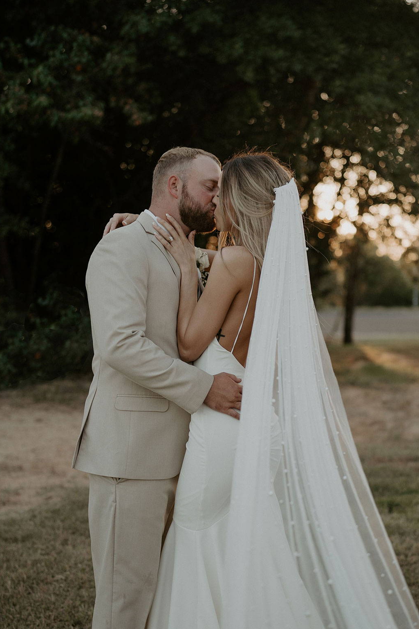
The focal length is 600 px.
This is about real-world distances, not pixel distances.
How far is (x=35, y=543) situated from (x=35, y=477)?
6.75 ft

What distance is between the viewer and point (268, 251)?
235cm

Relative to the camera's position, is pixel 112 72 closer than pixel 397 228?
Yes

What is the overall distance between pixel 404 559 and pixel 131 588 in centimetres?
269

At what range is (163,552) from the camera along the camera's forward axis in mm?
2402

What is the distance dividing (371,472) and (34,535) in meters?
3.68

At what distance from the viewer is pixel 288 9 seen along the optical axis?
8.87 metres

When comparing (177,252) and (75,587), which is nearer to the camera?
(177,252)

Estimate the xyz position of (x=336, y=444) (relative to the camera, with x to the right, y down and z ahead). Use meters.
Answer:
(0.49, 0.51, 2.33)

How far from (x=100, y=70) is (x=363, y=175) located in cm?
563

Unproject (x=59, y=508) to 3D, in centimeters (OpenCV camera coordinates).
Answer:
(-138, 178, 549)

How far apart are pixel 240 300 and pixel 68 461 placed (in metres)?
5.44

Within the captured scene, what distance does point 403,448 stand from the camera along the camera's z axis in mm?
7883

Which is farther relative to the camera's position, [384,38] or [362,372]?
[362,372]

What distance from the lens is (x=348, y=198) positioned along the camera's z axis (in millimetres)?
12138

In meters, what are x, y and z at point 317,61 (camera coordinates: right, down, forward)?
(1.54, -3.61, 8.56)

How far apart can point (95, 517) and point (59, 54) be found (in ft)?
24.3

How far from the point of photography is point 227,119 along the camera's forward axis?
397 inches

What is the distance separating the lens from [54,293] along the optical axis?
33.3 feet

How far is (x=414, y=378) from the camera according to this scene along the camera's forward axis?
45.6 ft

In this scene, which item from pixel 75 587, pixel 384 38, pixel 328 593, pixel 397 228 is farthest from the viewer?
pixel 397 228

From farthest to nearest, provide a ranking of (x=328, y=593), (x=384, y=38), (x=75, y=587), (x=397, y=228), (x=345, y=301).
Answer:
1. (x=345, y=301)
2. (x=397, y=228)
3. (x=384, y=38)
4. (x=75, y=587)
5. (x=328, y=593)

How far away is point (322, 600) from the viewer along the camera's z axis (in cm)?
215
